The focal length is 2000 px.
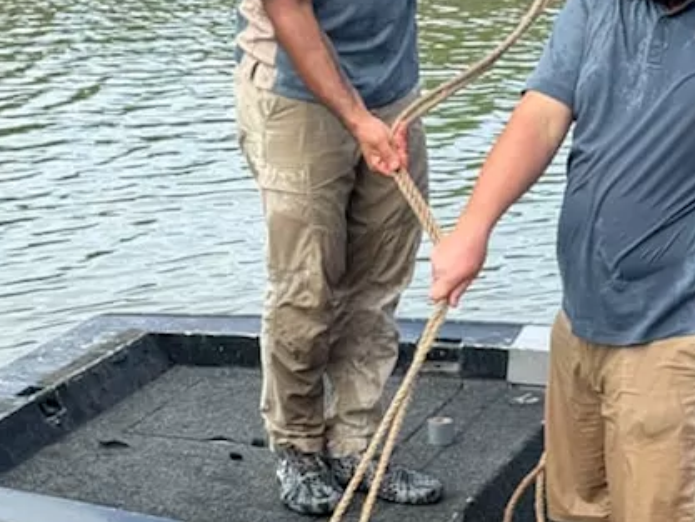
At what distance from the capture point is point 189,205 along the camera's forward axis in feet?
34.0

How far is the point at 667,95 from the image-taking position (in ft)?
11.5

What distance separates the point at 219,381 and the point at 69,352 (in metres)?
0.40

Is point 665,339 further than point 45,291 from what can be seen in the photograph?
No

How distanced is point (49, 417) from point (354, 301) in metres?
0.90

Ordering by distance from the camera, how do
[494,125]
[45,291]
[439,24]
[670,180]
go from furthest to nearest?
[439,24]
[494,125]
[45,291]
[670,180]

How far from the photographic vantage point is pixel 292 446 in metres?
4.39

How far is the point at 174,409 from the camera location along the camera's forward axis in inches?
200

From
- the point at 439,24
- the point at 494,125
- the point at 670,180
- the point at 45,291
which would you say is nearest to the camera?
the point at 670,180

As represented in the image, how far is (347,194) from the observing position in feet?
14.0

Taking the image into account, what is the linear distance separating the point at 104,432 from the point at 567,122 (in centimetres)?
173

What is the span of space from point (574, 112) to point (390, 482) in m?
1.15

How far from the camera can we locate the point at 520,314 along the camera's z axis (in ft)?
27.4

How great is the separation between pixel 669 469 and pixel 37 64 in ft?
37.0

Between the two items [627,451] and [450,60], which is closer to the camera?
[627,451]

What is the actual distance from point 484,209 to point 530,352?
161 centimetres

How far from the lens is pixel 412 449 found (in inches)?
184

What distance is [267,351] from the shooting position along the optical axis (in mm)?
4299

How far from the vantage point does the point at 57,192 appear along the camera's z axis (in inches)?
417

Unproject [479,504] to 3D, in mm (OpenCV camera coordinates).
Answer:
(288, 532, 4360)

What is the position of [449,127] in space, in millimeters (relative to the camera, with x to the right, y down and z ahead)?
(586, -768, 11568)

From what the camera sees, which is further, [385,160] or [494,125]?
[494,125]

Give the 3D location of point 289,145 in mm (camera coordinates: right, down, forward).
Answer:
(-121, -238, 4157)
